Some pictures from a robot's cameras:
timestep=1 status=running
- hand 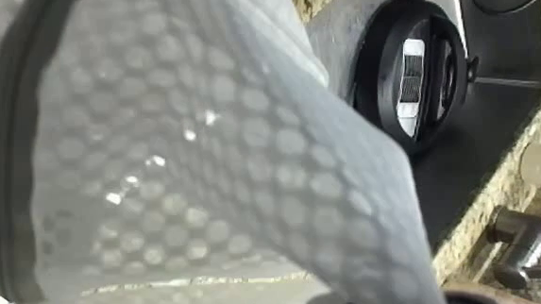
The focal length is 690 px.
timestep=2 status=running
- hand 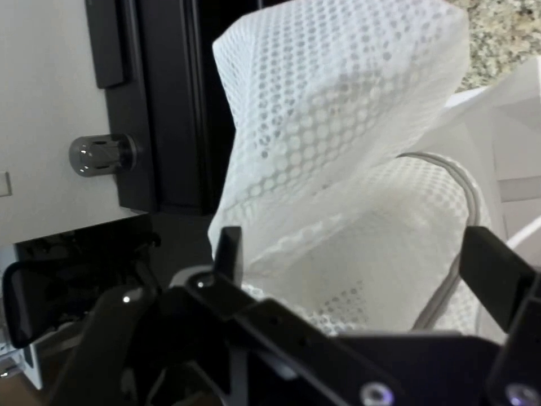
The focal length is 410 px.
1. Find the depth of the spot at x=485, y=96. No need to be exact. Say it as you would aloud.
Fifty centimetres
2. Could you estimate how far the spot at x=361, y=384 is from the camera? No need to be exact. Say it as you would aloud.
Seven centimetres
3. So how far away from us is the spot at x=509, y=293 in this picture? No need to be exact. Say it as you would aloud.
Thirteen centimetres
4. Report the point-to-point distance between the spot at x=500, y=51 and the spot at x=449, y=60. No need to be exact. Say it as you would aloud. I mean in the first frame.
Fourteen centimetres
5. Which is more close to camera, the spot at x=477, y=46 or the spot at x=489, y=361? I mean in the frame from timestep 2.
The spot at x=489, y=361
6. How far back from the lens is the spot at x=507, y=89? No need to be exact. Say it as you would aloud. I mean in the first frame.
One hundred twelve centimetres
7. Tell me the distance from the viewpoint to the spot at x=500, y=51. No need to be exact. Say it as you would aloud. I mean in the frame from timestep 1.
One hundred eleven centimetres
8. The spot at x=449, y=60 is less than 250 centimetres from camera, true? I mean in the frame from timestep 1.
Yes
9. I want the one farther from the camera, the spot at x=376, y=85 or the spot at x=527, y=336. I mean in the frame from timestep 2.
The spot at x=376, y=85
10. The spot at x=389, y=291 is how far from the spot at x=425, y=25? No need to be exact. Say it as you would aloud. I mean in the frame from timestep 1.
Eighty-eight centimetres
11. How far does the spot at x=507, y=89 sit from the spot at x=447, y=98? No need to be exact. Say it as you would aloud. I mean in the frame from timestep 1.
Fifteen centimetres
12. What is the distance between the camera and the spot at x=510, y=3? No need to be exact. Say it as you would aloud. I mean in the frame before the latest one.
One hundred five centimetres
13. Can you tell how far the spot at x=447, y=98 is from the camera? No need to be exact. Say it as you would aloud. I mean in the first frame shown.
One hundred three centimetres
